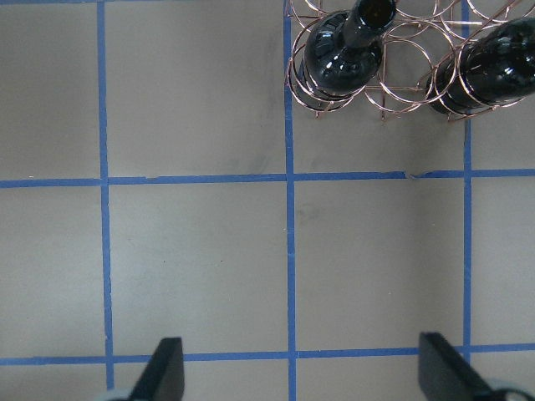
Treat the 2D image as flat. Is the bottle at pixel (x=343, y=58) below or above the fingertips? The bottle at pixel (x=343, y=58) appears above the fingertips in the 2D image.
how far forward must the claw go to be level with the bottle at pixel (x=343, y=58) 7.2 inches forward.
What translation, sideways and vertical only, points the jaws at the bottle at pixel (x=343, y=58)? Move the gripper 2.0 inches to the right and 6.4 inches up.
